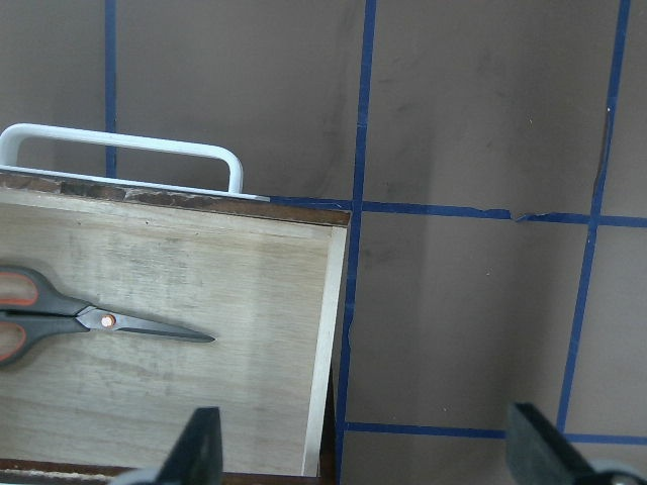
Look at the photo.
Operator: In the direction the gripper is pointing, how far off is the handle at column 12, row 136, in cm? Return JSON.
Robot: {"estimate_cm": 16.2}
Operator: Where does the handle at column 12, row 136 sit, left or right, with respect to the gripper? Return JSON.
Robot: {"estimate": "left"}
